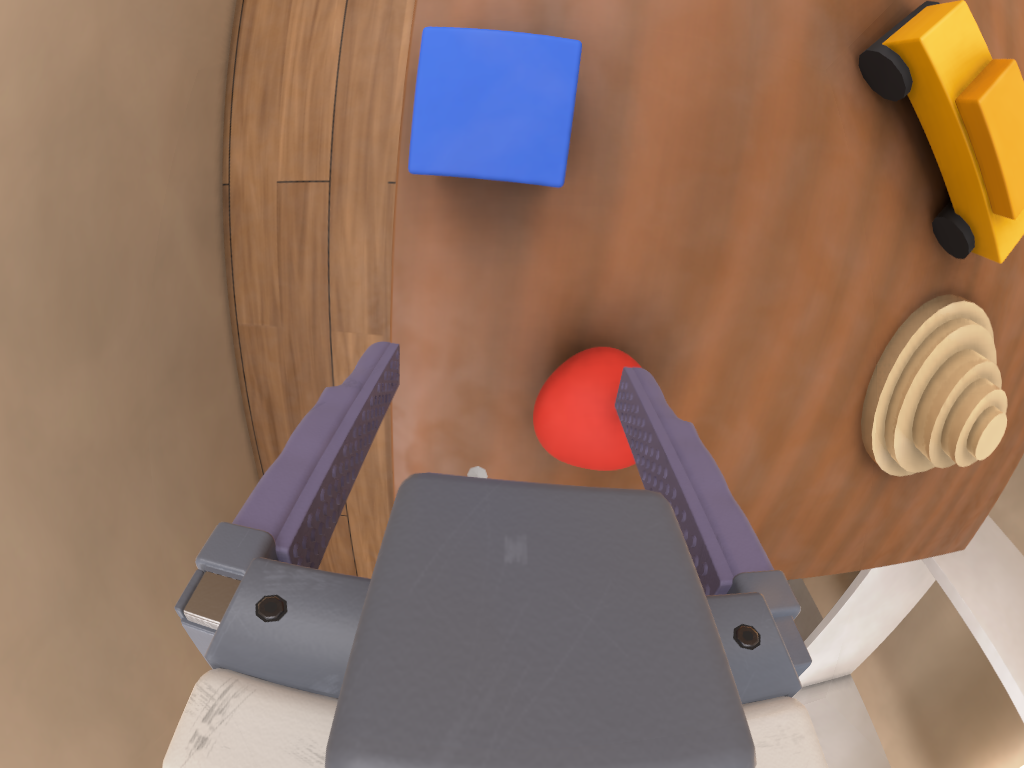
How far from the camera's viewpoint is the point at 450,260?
8.51 inches

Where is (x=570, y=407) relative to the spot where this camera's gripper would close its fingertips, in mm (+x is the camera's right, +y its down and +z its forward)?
(25, 13, 26)

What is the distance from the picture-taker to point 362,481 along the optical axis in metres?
1.315

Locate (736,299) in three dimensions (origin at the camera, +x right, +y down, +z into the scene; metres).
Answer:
(0.119, -0.045, 0.224)

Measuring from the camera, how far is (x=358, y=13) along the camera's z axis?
752mm

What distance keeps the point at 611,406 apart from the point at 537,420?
1.44 inches

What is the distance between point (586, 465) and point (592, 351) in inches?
2.07

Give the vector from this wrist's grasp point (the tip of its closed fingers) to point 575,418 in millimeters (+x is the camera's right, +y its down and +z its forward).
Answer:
(27, 18, 25)

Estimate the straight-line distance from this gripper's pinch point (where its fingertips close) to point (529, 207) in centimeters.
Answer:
8.7

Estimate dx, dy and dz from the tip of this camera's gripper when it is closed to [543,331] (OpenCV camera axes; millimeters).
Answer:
(17, -23, 64)

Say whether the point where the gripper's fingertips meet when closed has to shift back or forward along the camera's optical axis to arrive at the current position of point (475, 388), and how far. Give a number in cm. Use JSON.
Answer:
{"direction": "forward", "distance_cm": 7.9}

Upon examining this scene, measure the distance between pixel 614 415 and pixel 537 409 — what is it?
0.121 feet

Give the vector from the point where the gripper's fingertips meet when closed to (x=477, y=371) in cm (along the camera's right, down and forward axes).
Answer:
(-1.7, -0.3, 7.4)

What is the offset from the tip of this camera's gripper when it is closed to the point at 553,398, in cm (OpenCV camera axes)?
(1.9, 0.9, 3.1)

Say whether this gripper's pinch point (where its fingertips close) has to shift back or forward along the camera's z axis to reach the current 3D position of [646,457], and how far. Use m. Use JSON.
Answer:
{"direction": "back", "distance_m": 0.037}

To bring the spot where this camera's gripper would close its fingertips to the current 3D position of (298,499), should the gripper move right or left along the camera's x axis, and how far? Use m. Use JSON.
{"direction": "left", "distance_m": 0.043}

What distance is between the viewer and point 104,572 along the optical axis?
59.3 cm

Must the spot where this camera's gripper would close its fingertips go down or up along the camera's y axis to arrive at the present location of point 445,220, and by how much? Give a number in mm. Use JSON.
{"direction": "up", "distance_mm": 73}

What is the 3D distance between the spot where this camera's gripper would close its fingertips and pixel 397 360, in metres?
0.041

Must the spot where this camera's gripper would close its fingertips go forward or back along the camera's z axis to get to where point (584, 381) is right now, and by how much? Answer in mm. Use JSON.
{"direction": "forward", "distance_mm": 27}
